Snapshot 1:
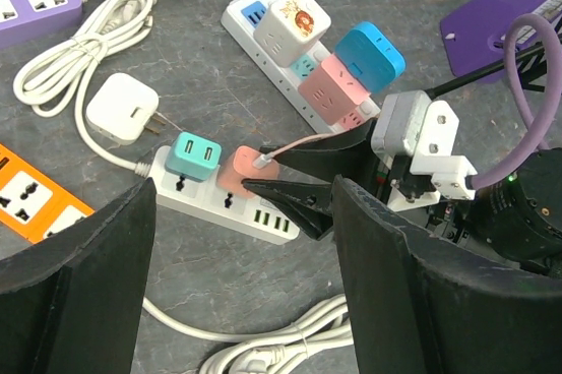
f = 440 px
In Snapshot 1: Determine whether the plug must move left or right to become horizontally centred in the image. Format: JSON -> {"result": "right"}
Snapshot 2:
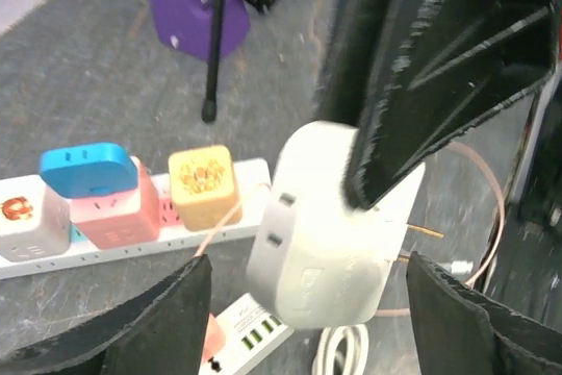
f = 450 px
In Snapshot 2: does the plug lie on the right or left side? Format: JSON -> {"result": "left"}
